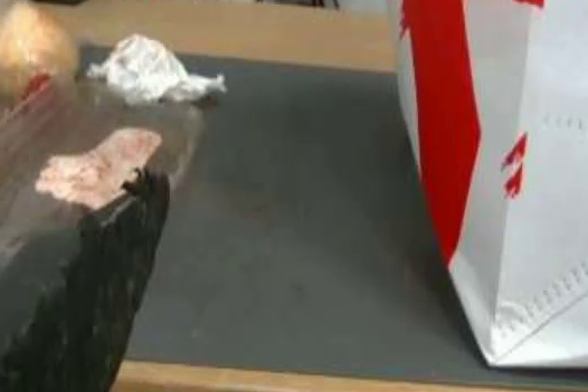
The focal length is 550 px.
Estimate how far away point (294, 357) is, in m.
0.262
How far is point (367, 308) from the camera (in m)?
0.293
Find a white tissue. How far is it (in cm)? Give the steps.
Pixel: (140, 70)
Edges: (143, 102), (171, 52)
Apparent size = √((171 - 143)² + (102 - 52)²) = 57 px
True size ≈ 5.5 cm
Distance = focal length × true size / apparent size = 550 × 5.5 / 57 = 53.1 cm
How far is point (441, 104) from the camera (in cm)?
26.6
